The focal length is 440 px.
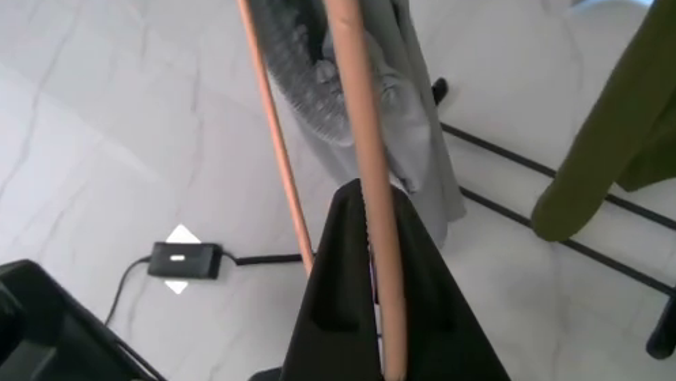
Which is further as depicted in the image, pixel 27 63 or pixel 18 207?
pixel 27 63

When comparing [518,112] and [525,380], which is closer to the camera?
[525,380]

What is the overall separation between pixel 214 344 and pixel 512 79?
1.08 meters

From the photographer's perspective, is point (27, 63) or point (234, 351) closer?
point (234, 351)

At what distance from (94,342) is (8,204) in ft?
4.82

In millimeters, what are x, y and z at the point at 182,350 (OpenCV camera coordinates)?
(-414, 427, 1156)

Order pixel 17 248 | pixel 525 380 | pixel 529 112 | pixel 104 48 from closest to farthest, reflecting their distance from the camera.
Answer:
pixel 525 380
pixel 529 112
pixel 17 248
pixel 104 48

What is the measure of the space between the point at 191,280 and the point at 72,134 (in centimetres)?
80.9

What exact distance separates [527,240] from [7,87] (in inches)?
80.50

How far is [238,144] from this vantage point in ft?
4.58

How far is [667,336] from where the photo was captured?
0.88 meters

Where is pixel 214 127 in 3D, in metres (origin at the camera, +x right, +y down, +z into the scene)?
(-0.404, -0.209, 1.447)

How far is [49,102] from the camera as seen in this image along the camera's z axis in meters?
1.70

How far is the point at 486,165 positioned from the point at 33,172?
5.081 ft

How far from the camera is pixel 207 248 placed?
1214mm

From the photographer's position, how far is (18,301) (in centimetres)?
41.4

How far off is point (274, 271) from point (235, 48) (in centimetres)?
83.1

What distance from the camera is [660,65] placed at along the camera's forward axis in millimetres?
389

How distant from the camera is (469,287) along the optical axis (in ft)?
3.43

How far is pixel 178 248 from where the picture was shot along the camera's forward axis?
1.24 m

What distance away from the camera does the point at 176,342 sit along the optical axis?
3.840ft

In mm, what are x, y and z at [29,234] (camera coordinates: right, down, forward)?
(-1041, 149, 1452)

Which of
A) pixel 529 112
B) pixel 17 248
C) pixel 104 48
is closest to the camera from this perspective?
pixel 529 112
